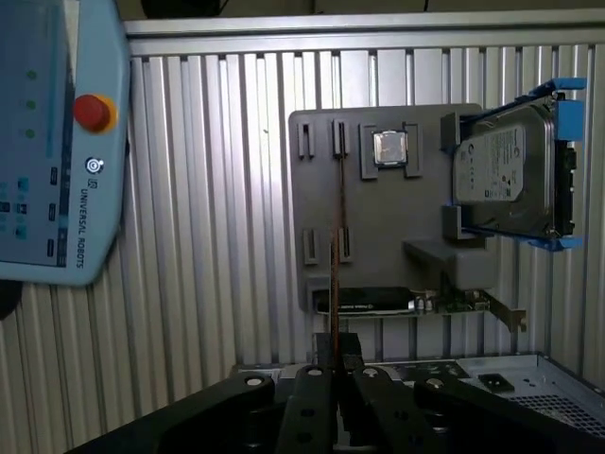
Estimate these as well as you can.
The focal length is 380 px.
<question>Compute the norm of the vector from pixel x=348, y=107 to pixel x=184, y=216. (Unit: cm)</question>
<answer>21.0 centimetres</answer>
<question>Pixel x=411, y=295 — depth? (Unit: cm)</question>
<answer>34.9 centimetres</answer>
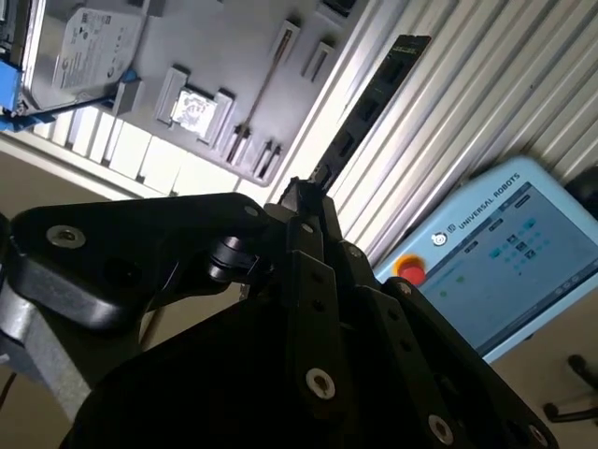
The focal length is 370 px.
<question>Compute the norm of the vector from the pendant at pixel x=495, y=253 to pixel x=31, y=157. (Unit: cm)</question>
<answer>53.1 centimetres</answer>
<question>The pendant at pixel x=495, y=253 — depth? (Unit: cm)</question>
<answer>42.8 centimetres</answer>
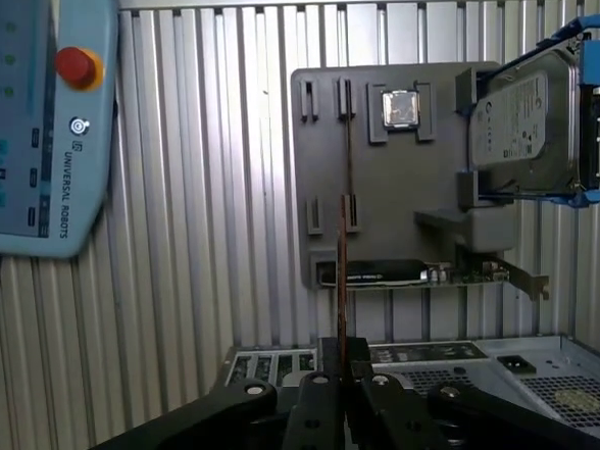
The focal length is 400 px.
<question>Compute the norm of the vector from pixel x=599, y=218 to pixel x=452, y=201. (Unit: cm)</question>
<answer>16.2 centimetres</answer>
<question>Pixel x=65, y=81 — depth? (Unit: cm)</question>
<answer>35.9 centimetres</answer>
